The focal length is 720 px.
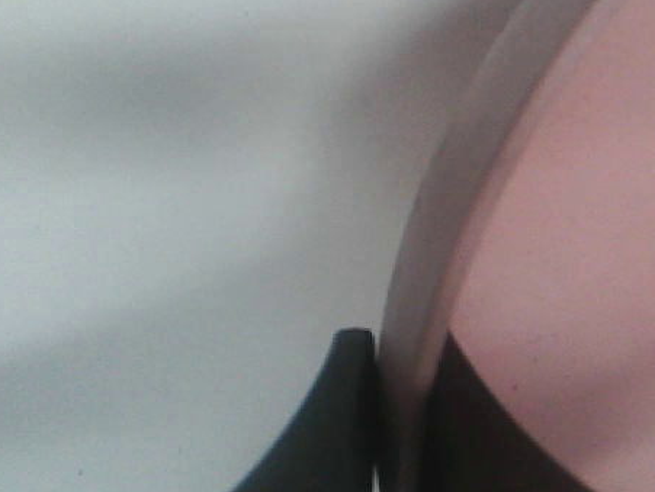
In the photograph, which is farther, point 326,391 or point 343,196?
point 343,196

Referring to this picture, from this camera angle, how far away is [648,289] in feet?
0.440

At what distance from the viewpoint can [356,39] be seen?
0.557 ft

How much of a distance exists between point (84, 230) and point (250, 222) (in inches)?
1.48

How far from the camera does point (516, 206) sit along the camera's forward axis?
114 millimetres

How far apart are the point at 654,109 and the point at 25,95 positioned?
0.121 metres

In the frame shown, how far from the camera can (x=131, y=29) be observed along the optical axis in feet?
0.501

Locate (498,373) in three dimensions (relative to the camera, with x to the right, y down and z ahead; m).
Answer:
(0.030, 0.022, 0.127)

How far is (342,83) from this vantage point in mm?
173

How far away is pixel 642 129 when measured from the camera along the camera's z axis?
118 millimetres

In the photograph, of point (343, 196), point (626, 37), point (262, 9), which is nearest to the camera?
point (626, 37)

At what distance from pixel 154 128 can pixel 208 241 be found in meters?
0.031

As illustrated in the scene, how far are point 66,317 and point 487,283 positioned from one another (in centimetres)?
10.4

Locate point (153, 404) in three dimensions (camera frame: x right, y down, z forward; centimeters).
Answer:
(-4.4, 4.0, 19.4)

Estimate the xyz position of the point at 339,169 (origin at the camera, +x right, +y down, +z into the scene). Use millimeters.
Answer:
(3, -19, 183)

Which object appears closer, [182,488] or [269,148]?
[269,148]

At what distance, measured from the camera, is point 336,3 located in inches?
6.47

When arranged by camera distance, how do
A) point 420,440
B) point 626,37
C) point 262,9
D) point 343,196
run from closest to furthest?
point 420,440 → point 626,37 → point 262,9 → point 343,196

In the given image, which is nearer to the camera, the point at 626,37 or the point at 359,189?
the point at 626,37

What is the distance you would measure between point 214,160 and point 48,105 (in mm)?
37

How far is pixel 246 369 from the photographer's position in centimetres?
19.9

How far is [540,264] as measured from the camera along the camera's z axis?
0.122 m

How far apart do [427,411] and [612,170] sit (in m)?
0.056
